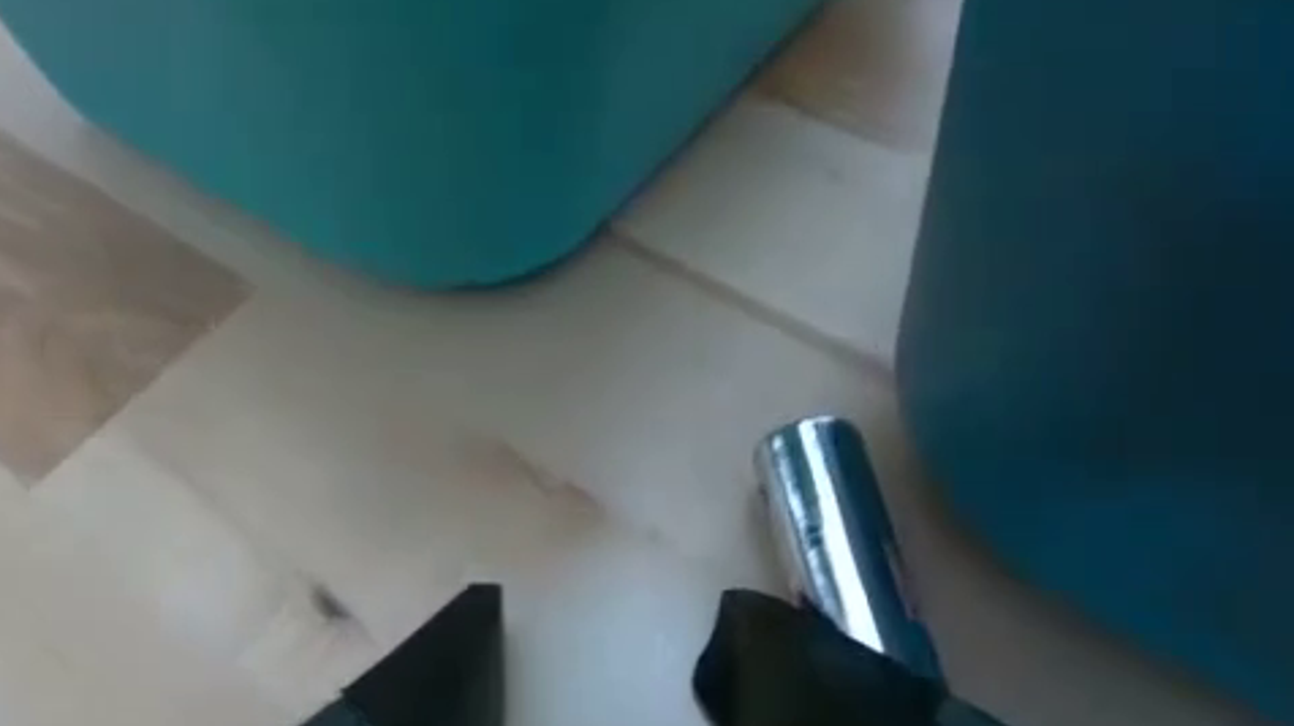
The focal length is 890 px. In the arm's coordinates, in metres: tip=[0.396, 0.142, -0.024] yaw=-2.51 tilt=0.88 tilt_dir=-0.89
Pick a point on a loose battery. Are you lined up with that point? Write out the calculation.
Loose battery: at (841, 547)
Going straight down, the gripper lands at: (611, 627)
Error right in the image ~ 0.021 m
Error up in the image ~ -0.002 m
Image right, in the arm's axes = (cos(yaw), sin(yaw)) = (cos(-2.51), sin(-2.51)) = (-0.807, -0.590)
Image up, in the arm's axes = (-sin(yaw), cos(yaw)) = (0.590, -0.807)
Move = error right * image right + error up * image up = 0.021 * (-0.807, -0.590) + (-0.002) * (0.590, -0.807) = (-0.018, -0.011) m
Target = tip + move = (0.396, 0.142) + (-0.018, -0.011) = (0.378, 0.131) m
Length of the move = sqrt((-0.018)**2 + (-0.011)**2) = 0.021 m
Lined up (within 0.02 m)? 0.021 >= 0.02, so no
